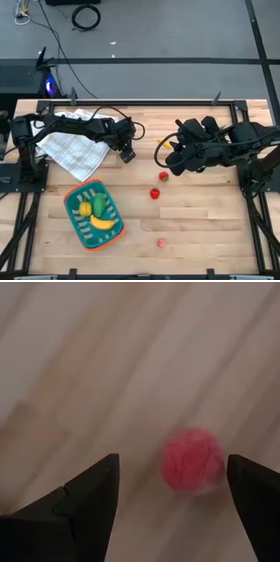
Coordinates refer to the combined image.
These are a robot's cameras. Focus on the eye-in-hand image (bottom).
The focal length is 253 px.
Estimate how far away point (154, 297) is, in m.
0.12
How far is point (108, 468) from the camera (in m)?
0.09
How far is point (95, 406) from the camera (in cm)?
11.8
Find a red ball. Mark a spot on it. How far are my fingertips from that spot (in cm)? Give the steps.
Where the fingertips would meet: pixel (174, 468), depth: about 11.0 cm
Red ball: pixel (192, 461), depth: about 10.2 cm
Forward = object depth - fingertip depth = 10.2 - 11.0 = -0.8 cm
Right of the fingertips: about 0.7 cm
Down from the fingertips: about -0.4 cm
Distance = sqrt(forward^2 + right^2 + down^2) = sqrt((-0.8)^2 + 0.7^2 + (-0.4)^2) = 1.1 cm
